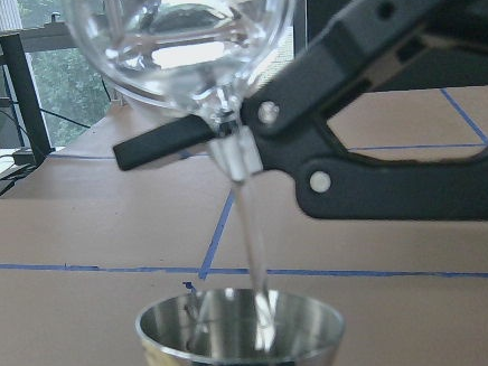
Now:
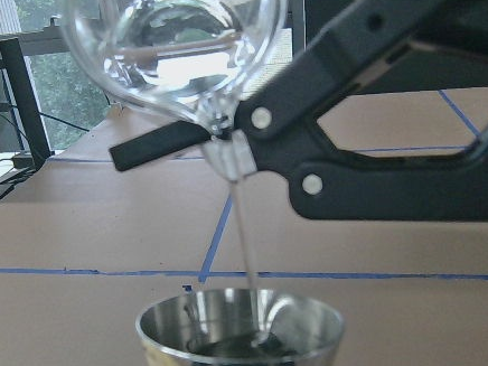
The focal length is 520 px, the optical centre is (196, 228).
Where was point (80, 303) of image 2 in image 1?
[80, 300]
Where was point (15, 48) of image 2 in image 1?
[16, 44]
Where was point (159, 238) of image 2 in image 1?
[160, 235]
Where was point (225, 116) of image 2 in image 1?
[230, 111]
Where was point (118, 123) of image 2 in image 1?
[118, 120]
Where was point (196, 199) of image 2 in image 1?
[197, 196]
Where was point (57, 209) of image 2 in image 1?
[58, 206]
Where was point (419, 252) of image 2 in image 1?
[420, 250]
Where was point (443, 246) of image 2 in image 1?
[445, 245]
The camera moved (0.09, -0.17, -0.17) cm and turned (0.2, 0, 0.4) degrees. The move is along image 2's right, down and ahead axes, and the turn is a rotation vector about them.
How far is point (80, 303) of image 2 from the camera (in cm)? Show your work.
In image 1: (80, 300)
Lens distortion: small
Without the rotation = (80, 300) rotated by (-0.2, 0, -0.4) degrees = (80, 303)
Parallax in x = 80 - 80 = 0 px, too small to triangulate
Estimated depth: about 57.2 cm
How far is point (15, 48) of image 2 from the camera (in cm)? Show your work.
In image 1: (16, 44)
Lens distortion: small
Without the rotation = (16, 44) rotated by (-0.2, 0, -0.4) degrees = (15, 47)
Parallax in y = 47 - 48 = -1 px, too small to triangulate
Estimated depth: about 104.1 cm
